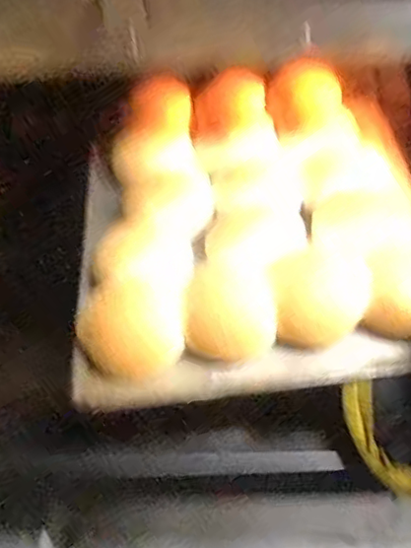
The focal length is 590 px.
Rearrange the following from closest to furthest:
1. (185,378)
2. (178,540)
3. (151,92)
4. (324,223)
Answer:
(185,378), (324,223), (151,92), (178,540)

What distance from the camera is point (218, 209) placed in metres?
0.58

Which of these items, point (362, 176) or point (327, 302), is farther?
point (362, 176)

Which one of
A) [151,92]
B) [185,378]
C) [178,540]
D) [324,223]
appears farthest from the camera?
[178,540]

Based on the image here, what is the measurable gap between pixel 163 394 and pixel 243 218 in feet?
0.64

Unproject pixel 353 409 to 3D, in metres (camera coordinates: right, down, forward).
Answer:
(0.119, 0.108, 0.459)

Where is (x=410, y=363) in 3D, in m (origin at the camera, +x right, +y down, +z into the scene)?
(0.164, 0.070, 0.455)

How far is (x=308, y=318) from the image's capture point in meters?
0.48

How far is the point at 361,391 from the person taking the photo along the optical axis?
45.7cm

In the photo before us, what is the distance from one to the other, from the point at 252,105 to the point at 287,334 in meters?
0.29

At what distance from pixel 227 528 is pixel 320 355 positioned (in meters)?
0.99

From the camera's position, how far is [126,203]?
0.59 metres

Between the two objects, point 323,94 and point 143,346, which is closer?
point 143,346

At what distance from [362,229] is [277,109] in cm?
18.9

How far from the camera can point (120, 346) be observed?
0.48m

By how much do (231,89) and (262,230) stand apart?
20.9 centimetres

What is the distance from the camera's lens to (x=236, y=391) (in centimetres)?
46.2

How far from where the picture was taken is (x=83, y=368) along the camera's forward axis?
1.604 ft

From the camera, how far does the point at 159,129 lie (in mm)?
656

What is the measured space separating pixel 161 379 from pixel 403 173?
1.118 feet

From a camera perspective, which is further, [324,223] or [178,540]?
[178,540]

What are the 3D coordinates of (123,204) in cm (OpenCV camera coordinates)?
(-7.6, -6.4, 59.0)

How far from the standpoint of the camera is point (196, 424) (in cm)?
55.7
